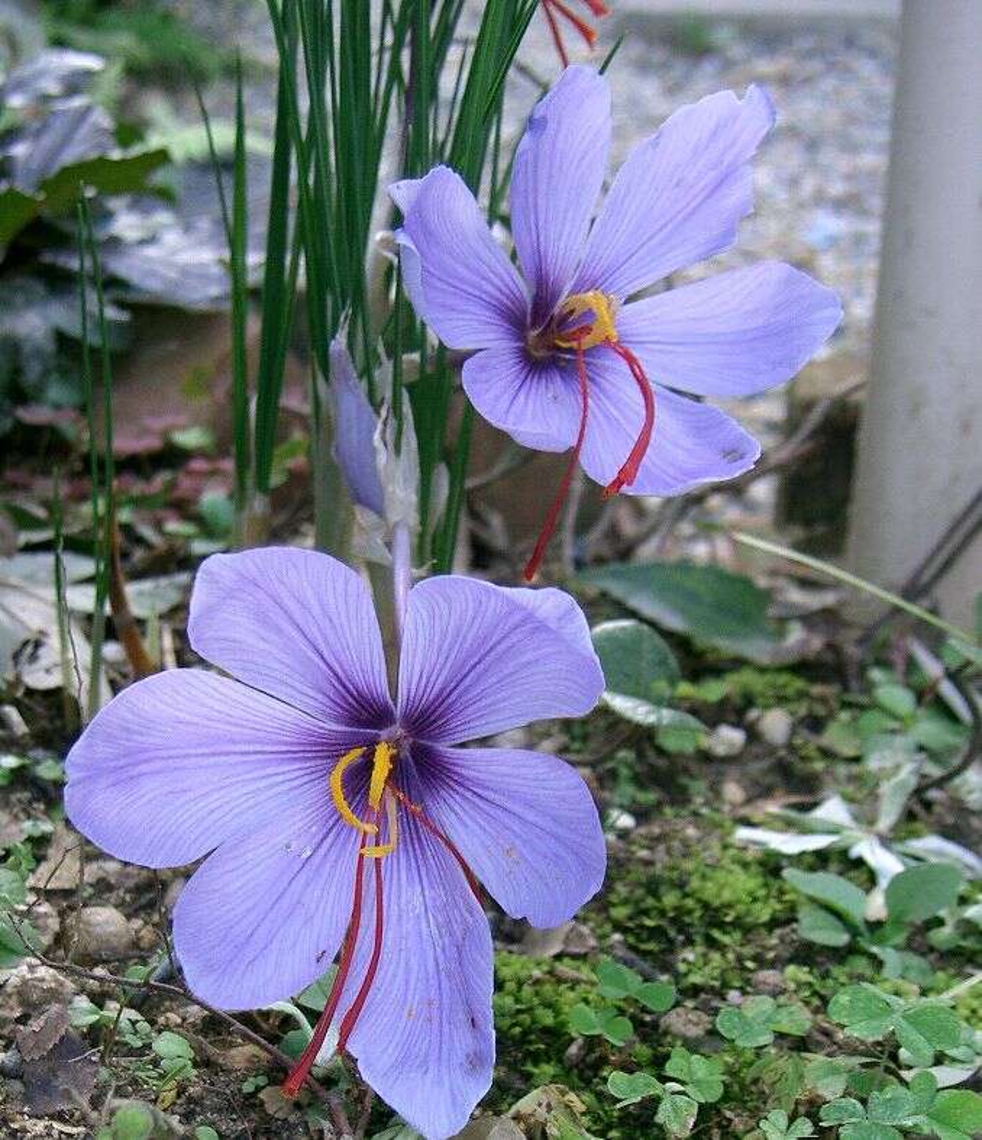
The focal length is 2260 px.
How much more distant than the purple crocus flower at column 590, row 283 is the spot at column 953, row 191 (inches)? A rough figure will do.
4
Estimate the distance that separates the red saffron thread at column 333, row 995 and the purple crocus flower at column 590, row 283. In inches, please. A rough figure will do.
3
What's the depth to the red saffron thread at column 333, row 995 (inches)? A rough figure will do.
9
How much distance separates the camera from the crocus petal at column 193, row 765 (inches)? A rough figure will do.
9
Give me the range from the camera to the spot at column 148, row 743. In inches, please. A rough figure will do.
9
